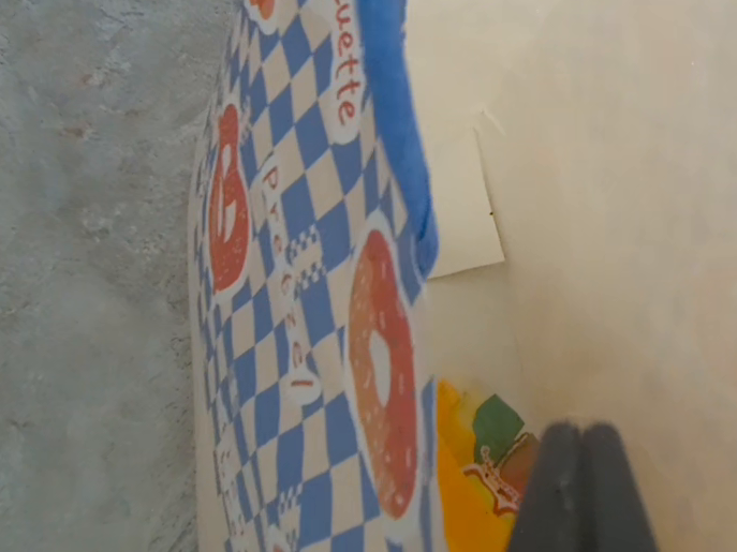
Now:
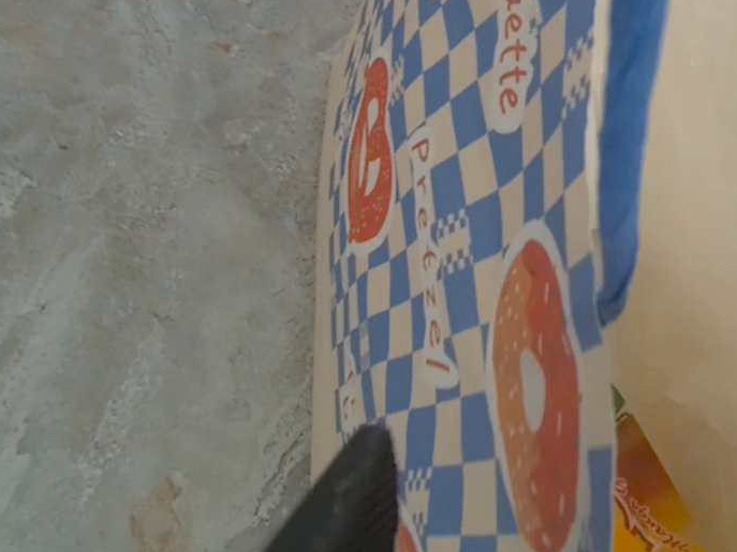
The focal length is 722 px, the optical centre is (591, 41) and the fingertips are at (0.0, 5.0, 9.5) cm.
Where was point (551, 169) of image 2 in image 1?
[381, 158]
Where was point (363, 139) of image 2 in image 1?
[219, 188]
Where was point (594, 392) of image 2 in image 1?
[425, 344]
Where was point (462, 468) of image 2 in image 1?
[330, 473]
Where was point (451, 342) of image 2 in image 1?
[312, 356]
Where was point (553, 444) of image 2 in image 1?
[398, 406]
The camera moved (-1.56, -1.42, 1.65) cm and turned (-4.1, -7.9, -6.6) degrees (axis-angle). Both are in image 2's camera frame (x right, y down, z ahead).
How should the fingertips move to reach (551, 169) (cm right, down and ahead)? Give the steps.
Match in image 1: (381, 158)
Lens distortion: small
With the camera's turn undone = (381, 158) rotated by (4.1, 7.9, 6.6) degrees = (478, 85)
Parallax in y = 85 - 169 = -84 px
Pixels from centre = 85 - 41 = 44 px
Depth = (focal length * move down - pixels from centre * move ahead) / parallax = (722 * (-1.42) - 44 * 1.65) / (-84) = (-1025.24 - 72.6) / (-84) = -1097.84 / (-84) = 13.1 cm
Right of the camera = (x - centre x) * depth / focal length = (551 - 591) * 13.1 / 722 = -0.7 cm
Down from the camera = (y - centre y) * depth / focal length = (169 - 41) * 13.1 / 722 = 2.3 cm
Offset = (right, down, depth) - fingertips = (-0.7, 2.3, 13.1) - (0.0, 5.0, 9.5) = (-0.7, -2.7, 3.6) cm
If I closed now, would that point be between the fingertips? no
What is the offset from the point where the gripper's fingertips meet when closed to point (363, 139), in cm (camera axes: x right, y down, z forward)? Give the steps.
Match in image 1: (219, 188)
Lens distortion: small, but non-square pixels can throw off triangulation
Depth by eye: about 21.7 cm
Right of the camera: about -6.9 cm
Down from the camera: about 2.8 cm
Offset = (right, down, depth) - fingertips = (-6.9, 2.8, 21.7) - (0.0, 5.0, 9.5) = (-6.9, -2.2, 12.2) cm
If I closed now, would that point be between the fingertips? no
